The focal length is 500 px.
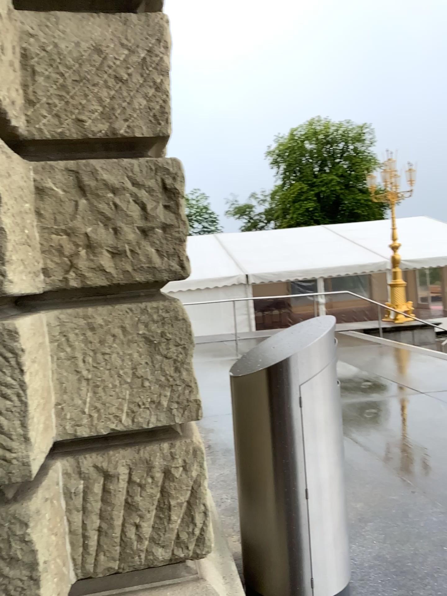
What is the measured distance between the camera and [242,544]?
231 cm

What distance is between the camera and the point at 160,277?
1.77m

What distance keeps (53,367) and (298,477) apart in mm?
1102

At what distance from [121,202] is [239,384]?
37.7 inches

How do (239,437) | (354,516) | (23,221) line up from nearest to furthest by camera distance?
1. (23,221)
2. (239,437)
3. (354,516)

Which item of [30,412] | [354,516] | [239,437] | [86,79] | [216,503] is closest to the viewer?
[30,412]

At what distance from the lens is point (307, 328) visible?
7.36ft

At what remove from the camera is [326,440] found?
2141 millimetres

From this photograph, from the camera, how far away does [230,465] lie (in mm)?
4109

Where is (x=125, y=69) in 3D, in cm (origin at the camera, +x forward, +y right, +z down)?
(170, -34, -77)

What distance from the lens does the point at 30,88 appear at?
5.50 ft

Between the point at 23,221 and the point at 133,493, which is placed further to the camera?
the point at 133,493

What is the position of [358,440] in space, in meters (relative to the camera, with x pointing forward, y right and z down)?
(4.18, 1.12, 1.20)

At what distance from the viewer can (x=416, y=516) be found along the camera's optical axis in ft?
9.65

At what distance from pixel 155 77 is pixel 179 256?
24.6 inches

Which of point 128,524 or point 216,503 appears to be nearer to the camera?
point 128,524

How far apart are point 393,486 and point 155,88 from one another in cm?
291

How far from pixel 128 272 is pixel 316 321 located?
923 mm

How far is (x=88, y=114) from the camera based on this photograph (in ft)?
5.55

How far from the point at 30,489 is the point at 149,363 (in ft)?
1.81

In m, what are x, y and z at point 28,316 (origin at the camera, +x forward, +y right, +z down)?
(1.51, -0.60, 0.06)

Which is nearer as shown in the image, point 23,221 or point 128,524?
point 23,221

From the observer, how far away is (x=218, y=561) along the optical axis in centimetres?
203
